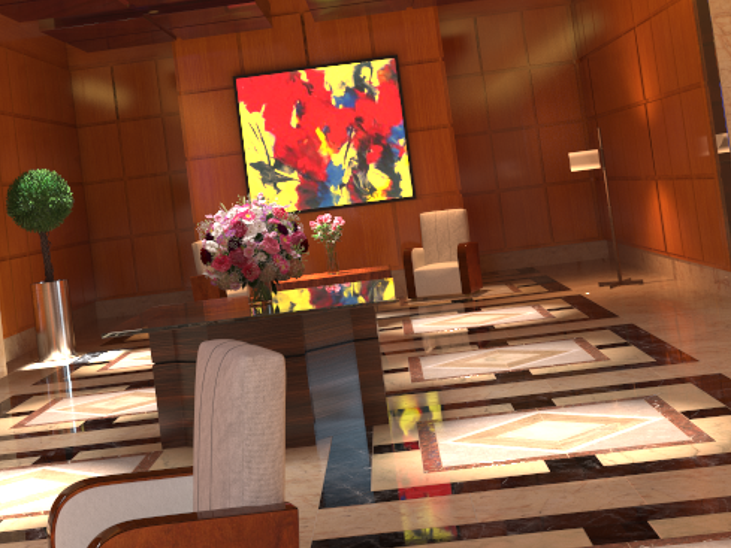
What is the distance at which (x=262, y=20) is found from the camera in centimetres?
1410

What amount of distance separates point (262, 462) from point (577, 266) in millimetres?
14032

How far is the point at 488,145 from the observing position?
1795cm

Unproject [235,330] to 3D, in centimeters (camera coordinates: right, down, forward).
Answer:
(-71, 31, 729)

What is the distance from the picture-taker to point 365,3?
546 inches

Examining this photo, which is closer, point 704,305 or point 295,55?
point 704,305

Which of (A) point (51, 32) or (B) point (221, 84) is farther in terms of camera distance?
(B) point (221, 84)

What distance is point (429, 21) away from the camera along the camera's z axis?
618 inches

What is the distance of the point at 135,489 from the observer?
13.0 feet

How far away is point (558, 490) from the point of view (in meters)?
5.74

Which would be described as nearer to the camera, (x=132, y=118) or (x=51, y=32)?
(x=51, y=32)

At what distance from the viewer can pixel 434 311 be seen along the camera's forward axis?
13.8 metres

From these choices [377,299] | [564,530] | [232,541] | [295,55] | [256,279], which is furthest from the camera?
[295,55]

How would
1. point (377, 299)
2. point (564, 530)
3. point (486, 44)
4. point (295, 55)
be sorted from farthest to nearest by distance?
point (486, 44) → point (295, 55) → point (377, 299) → point (564, 530)

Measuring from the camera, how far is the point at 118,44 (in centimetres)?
1451

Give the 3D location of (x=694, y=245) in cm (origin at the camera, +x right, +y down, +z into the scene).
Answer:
(308, -28, 1273)

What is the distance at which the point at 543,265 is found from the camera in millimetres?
18109

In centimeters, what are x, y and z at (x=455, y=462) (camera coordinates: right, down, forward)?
(42, 89, 652)

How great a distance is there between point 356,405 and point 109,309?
36.4ft

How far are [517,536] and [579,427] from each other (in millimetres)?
1959

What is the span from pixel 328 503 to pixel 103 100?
42.4 ft

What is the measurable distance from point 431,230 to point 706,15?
16.4 ft

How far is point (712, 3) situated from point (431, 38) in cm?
518
